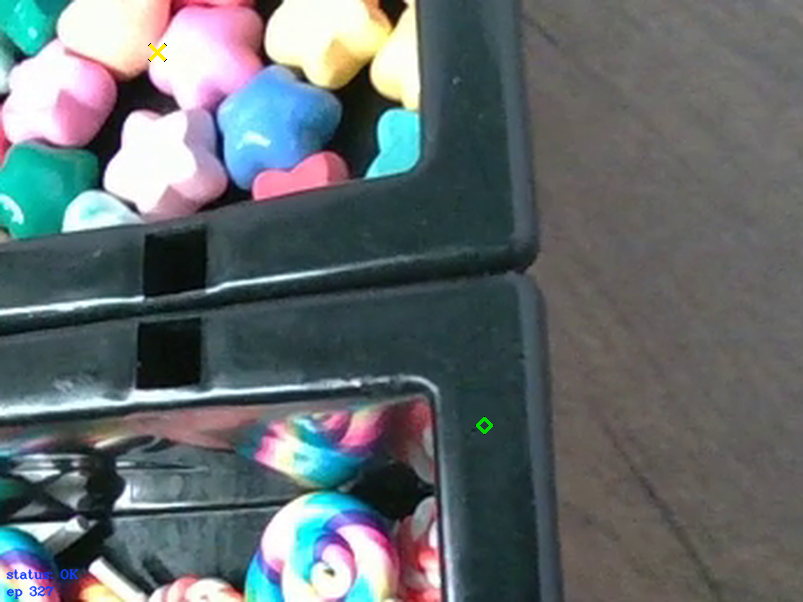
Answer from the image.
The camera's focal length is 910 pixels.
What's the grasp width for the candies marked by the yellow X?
20 mm
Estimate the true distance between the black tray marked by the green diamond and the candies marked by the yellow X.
123 mm
